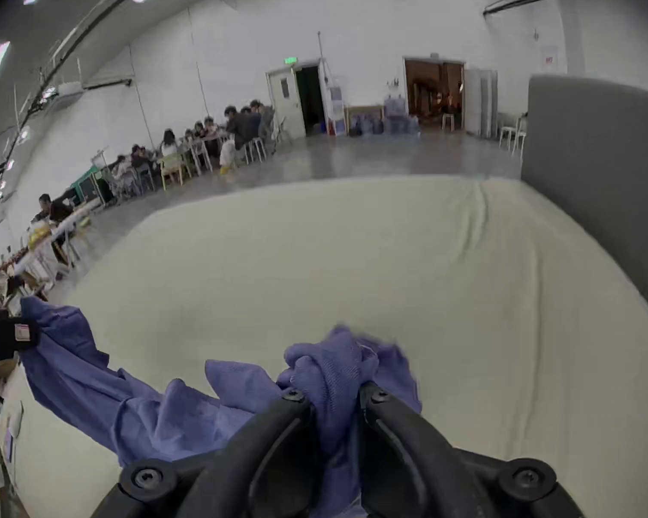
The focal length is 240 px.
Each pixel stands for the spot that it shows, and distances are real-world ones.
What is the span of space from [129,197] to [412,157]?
22.093 ft

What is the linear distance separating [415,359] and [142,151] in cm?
649.2

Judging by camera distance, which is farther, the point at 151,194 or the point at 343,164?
the point at 151,194

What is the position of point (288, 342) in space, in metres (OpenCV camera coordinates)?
(-0.057, 0.131, 0.365)

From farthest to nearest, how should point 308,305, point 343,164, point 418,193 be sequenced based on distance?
point 343,164, point 418,193, point 308,305

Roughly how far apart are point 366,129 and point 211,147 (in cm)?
351.6

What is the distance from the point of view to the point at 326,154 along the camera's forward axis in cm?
411.5

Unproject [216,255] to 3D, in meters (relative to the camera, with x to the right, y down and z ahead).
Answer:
(-0.297, -0.014, 0.637)

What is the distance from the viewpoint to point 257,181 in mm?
3185

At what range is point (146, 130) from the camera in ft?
19.553

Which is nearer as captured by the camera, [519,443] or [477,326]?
[519,443]

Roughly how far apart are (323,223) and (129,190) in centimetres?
677.4

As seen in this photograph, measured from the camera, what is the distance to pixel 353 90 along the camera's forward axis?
522.7cm

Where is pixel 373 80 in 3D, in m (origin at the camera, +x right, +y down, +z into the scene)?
(1.161, -4.522, 5.013)

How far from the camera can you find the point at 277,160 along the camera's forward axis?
4.231 m

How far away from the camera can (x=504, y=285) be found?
37.8 centimetres

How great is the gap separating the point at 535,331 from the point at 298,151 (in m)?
5.153

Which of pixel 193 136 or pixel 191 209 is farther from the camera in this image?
pixel 193 136

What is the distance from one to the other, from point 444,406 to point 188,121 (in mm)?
8272

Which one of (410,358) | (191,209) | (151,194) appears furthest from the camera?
(151,194)

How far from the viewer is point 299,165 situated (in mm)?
3677

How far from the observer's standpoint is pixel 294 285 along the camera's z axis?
18.86 inches

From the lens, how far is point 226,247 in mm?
663
